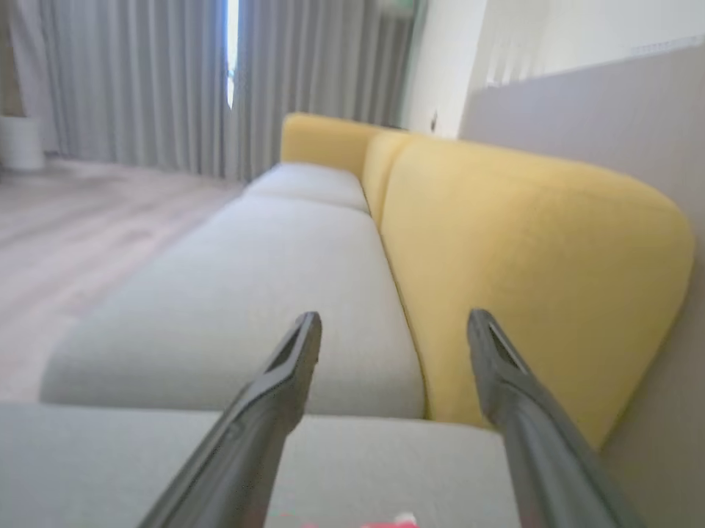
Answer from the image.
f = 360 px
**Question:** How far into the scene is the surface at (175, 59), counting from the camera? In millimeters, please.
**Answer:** 3198 millimeters

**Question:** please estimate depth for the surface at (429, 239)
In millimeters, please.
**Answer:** 724 millimeters

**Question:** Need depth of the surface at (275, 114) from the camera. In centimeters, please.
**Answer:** 335.2 centimeters

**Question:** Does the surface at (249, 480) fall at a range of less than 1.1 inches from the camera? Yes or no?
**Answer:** no

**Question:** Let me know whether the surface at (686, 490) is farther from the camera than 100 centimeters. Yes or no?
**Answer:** no

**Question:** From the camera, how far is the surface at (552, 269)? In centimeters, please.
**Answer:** 42.1 centimeters

